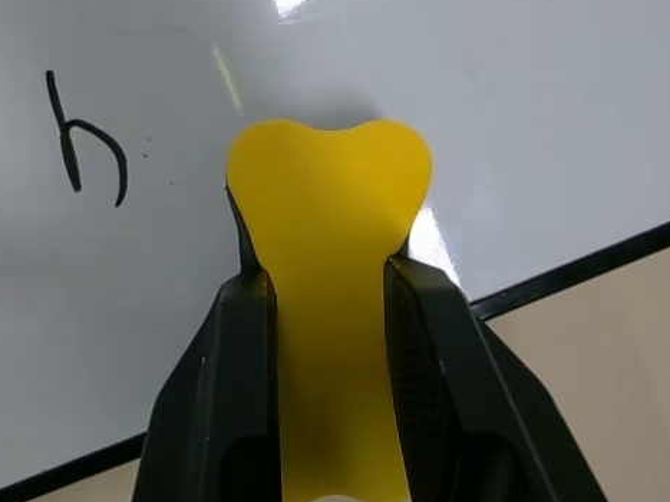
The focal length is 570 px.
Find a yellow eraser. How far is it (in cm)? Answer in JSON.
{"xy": [329, 197], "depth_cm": 9.3}
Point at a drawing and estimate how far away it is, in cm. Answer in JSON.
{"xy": [65, 132], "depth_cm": 11.3}
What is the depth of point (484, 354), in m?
0.068
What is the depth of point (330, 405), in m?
0.092
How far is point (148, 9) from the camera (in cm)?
10.9
